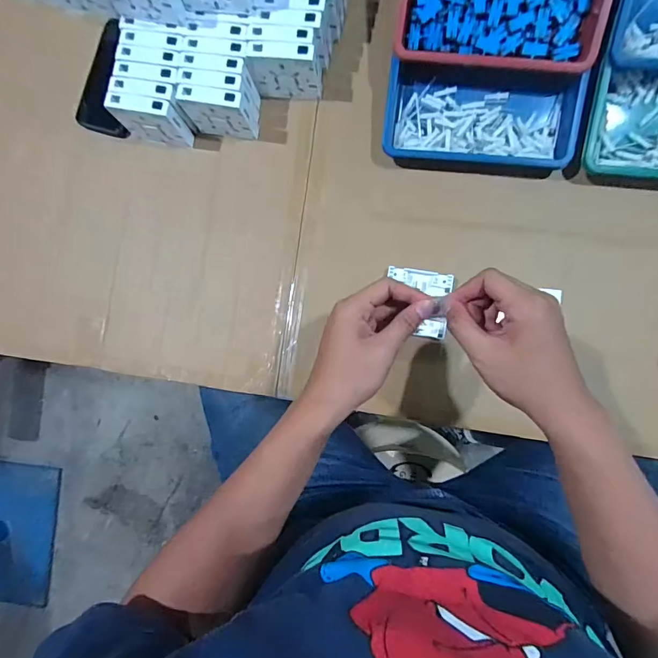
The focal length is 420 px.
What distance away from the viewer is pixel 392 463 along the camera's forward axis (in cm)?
63.9

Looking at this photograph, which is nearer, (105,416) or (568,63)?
(568,63)

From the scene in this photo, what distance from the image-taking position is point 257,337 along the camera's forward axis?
1.955 feet

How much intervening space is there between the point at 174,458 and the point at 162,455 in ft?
0.132

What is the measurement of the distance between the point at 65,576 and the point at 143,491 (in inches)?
16.19

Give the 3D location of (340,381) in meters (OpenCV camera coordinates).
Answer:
(0.010, 0.046, 0.367)

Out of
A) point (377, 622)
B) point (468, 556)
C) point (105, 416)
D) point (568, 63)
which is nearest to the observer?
point (377, 622)

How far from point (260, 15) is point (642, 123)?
0.499 metres

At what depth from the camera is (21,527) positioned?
4.610 ft

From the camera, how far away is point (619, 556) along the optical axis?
321 millimetres

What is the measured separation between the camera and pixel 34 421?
1.430 m

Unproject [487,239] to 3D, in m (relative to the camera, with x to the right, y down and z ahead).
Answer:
(0.221, -0.125, 0.585)

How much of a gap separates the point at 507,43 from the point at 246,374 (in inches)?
21.09

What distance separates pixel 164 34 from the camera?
1.750 ft

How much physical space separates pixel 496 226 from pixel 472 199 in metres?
0.051

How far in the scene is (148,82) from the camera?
0.536 m

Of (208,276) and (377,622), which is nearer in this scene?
(377,622)

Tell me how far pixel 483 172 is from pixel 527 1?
0.190 m

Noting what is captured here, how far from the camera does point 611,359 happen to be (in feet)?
1.772

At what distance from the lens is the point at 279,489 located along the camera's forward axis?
14.72 inches

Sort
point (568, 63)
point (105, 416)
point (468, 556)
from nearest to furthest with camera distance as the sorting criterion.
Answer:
point (468, 556) < point (568, 63) < point (105, 416)

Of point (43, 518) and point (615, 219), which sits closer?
point (615, 219)

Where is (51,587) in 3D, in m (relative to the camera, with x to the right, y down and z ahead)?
(-0.941, 0.876, 1.423)
